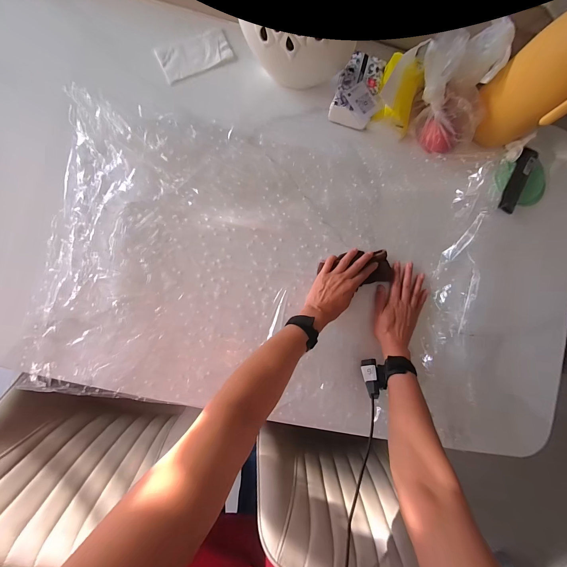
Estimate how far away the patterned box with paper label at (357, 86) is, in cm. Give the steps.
Edge pixels: (372, 56), (349, 128)
Physical size ~ 16.5 cm
Size in the image = sqrt((372 - 349)**2 + (128 - 56)**2) = 76 px
Focal length ~ 260 px
Distance from the camera = focal length * physical size / size in the image = 260 * 16.5 / 76 = 56.4 cm
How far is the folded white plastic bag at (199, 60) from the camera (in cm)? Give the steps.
Edge pixels: (160, 67), (228, 41)
Physical size ~ 16.2 cm
Size in the image = sqrt((228 - 160)**2 + (67 - 41)**2) = 73 px
Distance from the camera = focal length * physical size / size in the image = 260 * 16.2 / 73 = 57.7 cm
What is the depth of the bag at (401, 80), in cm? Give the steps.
Edge pixels: (428, 39), (397, 127)
Physical size ~ 19.6 cm
Size in the image = sqrt((428 - 397)**2 + (127 - 39)**2) = 93 px
Distance from the camera = focal length * physical size / size in the image = 260 * 19.6 / 93 = 54.8 cm
